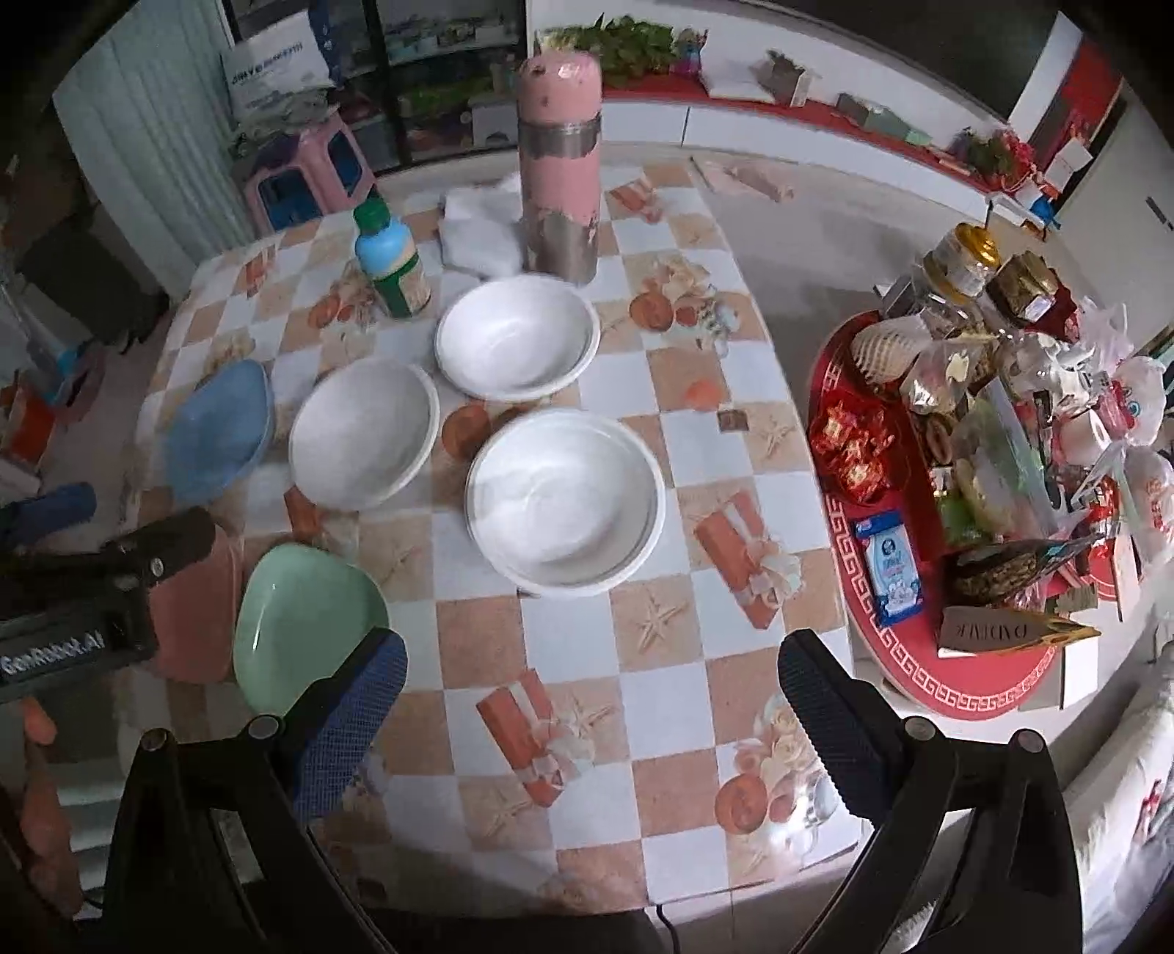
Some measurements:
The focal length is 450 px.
Question: Could you tell me whether the white bowl seen at [564, 492] would fit into a gap 30 centimetres wide? Write 1 for yes and 0 for no.
Answer: 1

Question: Let me know the depth of the pink-and-grey tumbler seen at [572, 153].
Answer: The estimated depth of the pink-and-grey tumbler seen at [572, 153] from the camera is 26.2 centimetres.

